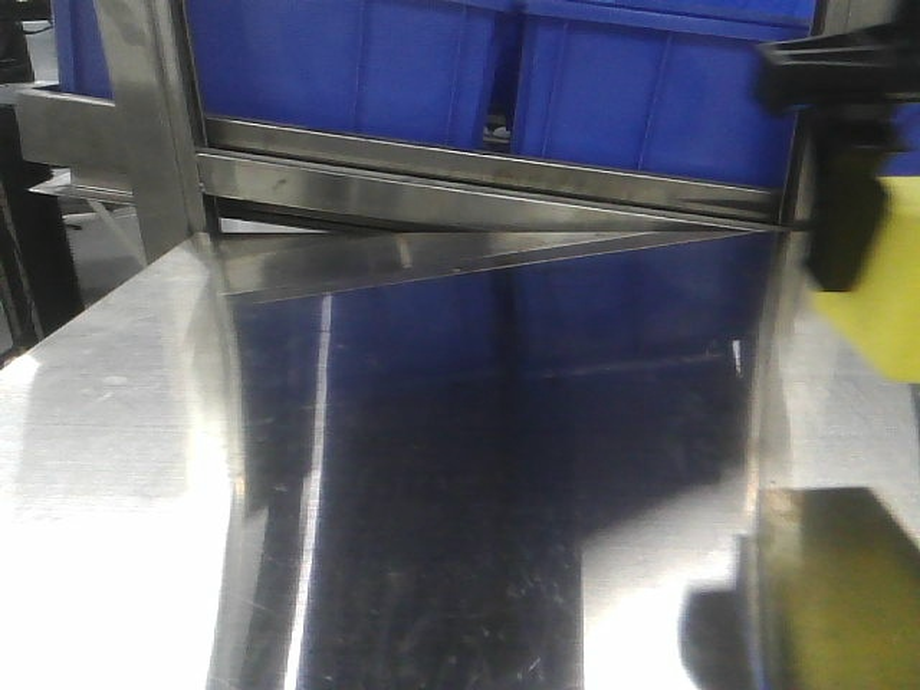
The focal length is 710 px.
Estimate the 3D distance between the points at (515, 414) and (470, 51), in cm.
48.8
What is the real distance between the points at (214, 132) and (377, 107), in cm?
16.8
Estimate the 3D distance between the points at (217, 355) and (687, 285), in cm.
51.8
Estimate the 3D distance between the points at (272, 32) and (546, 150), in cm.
30.5
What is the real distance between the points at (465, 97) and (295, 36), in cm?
18.3
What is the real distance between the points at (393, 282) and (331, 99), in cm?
20.2
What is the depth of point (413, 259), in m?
0.71
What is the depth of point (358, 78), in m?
0.74
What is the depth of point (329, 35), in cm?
72.2
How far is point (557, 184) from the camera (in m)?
0.71
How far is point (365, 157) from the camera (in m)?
0.71
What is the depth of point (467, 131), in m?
0.77
